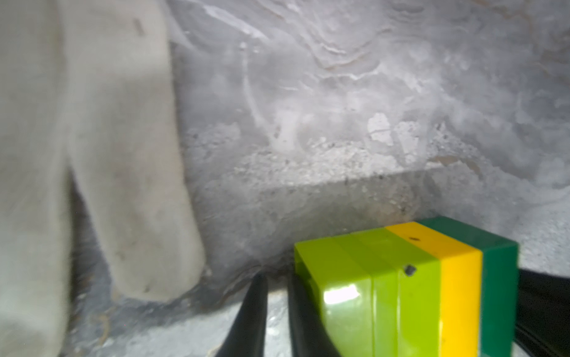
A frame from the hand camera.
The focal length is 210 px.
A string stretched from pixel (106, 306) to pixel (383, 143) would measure 133 millimetres.
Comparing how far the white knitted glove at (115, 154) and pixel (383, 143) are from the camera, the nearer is the white knitted glove at (115, 154).
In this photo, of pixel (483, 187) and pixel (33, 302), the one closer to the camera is pixel (33, 302).
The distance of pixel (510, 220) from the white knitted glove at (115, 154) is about 200 millimetres.
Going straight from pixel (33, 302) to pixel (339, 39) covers 142 millimetres.
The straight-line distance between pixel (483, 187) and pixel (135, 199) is 167 millimetres.
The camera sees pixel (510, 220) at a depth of 127 millimetres.
